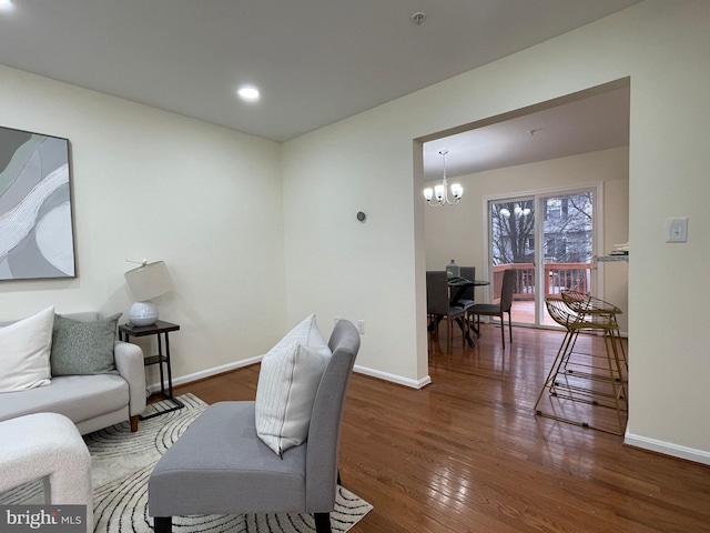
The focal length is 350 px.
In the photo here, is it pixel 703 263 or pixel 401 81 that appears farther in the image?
pixel 401 81

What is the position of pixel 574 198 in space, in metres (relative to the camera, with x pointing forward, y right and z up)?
(4.87, 3.09, 0.96)

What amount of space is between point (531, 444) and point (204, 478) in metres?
1.82

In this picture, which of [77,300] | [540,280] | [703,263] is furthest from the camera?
[540,280]

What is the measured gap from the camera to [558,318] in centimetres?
248

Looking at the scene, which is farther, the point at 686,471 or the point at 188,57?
the point at 188,57

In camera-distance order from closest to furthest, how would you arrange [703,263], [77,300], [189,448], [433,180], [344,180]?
[189,448]
[703,263]
[77,300]
[344,180]
[433,180]

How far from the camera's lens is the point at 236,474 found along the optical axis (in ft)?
3.99

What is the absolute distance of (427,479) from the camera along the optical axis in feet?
5.81

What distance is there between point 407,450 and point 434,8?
8.17ft

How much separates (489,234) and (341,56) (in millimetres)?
4191

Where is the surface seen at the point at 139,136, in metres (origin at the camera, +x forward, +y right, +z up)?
(2.90, -1.82, 1.10)

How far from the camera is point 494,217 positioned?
5.66m

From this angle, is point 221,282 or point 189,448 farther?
point 221,282

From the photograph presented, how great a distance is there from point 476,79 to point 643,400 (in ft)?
7.52

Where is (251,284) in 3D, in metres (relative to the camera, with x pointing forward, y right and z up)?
(3.74, -1.12, -0.20)

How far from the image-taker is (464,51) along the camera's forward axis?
2.26 m

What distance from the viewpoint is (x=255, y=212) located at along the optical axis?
376cm

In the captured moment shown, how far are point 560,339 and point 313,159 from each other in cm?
385

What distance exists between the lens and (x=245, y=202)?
3.67m

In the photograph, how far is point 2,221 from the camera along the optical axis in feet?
7.47

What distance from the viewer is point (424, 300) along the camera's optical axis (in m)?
3.02

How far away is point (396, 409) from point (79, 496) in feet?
6.17
